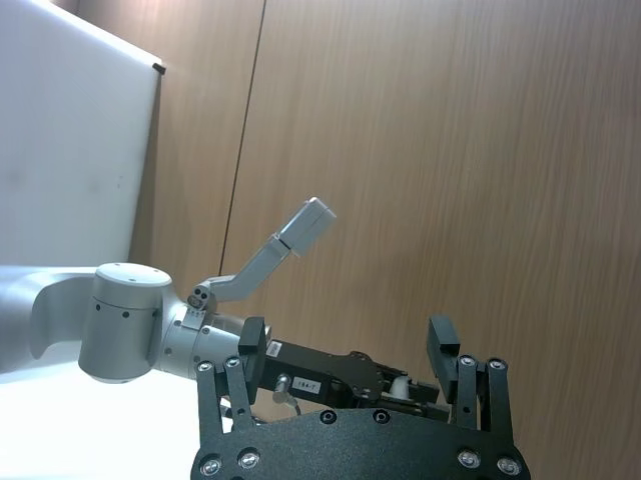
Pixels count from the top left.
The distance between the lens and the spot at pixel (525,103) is 45.7 centimetres.
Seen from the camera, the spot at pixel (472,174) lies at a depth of 49.0 centimetres.
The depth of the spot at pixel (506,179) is 46.5 centimetres.
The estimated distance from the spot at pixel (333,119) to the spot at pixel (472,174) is 24.5 centimetres.
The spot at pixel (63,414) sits 60.0 centimetres from the camera.
